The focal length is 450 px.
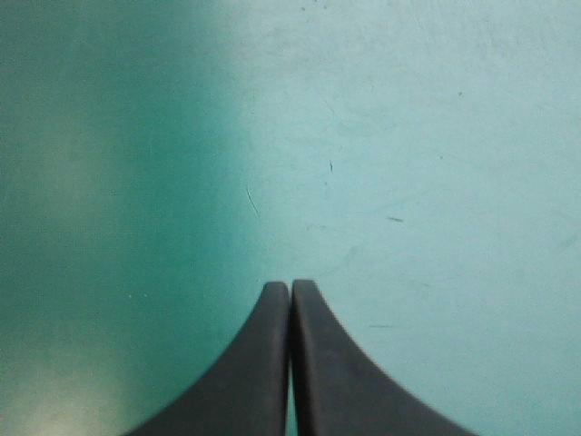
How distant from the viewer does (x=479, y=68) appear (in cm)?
31.0

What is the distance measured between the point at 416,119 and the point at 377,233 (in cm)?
8.5

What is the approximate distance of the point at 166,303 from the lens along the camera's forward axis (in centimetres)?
23.4

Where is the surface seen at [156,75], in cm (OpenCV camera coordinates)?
(-8.5, -7.8, 29.5)

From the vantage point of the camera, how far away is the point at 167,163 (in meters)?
0.27

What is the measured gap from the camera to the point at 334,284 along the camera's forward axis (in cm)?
24.2

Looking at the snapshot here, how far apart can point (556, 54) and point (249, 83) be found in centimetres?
21.4

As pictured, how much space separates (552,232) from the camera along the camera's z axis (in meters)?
0.26

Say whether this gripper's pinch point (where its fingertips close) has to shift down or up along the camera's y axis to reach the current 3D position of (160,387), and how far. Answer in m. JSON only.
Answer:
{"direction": "down", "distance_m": 0.061}

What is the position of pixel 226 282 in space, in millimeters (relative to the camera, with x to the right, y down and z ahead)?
(-32, 47, 240)

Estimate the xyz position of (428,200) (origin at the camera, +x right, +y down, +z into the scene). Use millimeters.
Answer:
(84, 3, 266)

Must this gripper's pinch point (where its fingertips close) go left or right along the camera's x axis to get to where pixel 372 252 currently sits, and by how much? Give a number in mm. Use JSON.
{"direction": "right", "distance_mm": 46}

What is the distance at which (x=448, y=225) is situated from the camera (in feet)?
0.85

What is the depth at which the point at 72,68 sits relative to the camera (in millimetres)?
293

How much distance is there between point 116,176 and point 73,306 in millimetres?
75

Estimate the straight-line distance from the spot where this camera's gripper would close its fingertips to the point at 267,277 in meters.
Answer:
0.12

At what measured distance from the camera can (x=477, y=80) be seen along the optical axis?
12.03 inches

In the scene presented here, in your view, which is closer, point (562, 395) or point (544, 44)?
point (562, 395)

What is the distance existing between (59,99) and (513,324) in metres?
0.29

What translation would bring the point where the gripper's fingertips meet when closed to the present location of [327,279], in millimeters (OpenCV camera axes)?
(20, 14, 123)

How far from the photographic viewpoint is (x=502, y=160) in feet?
0.92

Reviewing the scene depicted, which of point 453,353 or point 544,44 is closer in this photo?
point 453,353

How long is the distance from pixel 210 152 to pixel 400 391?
0.22 metres

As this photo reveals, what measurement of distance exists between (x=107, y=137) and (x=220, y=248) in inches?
3.92
